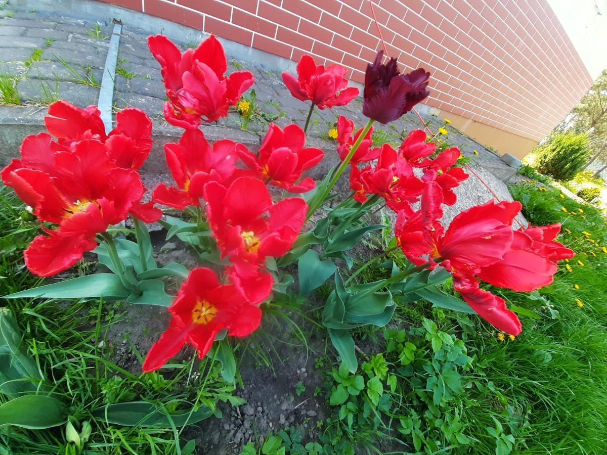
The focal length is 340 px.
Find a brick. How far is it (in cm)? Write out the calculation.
Pixel: (227, 31)
Edges: (204, 22), (252, 39)
Span in the image = √((252 − 204)² + (39 − 22)²) = 51 px
Real span ≈ 22.0 cm
Depth = focal length × real span ÷ span in the image = 340 × 22.0 ÷ 51 = 146.7 cm
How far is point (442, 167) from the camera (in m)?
0.695
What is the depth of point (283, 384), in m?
0.704
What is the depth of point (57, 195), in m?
0.434
